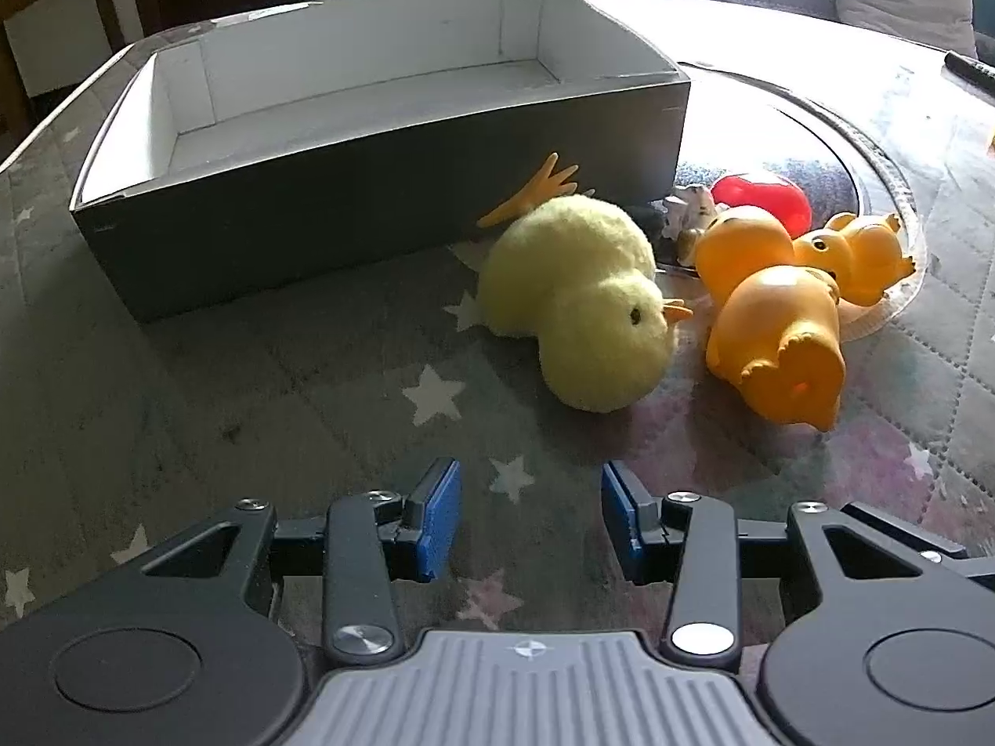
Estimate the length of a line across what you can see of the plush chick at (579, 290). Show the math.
Real size ≈ 5.2 cm
Edges: (534, 335), (640, 231)
Size in the image = √((640 − 534)² + (335 − 231)²) = 148 px
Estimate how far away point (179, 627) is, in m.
0.056
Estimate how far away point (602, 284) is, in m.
0.184
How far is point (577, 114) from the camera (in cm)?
23.3
